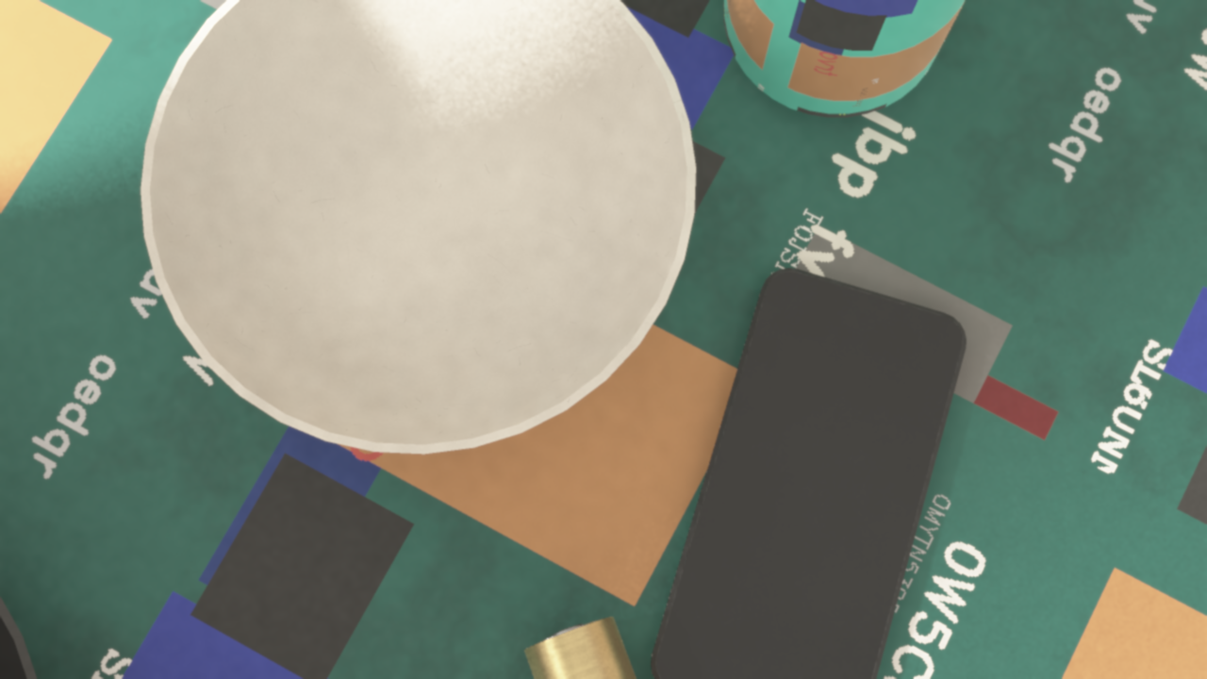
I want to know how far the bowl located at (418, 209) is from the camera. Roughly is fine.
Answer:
25 inches
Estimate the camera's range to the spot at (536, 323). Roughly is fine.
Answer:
24 inches
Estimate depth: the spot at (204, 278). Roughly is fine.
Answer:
23 inches
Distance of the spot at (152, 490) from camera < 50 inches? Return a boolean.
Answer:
true
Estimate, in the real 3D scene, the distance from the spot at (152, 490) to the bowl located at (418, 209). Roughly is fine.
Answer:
6 inches
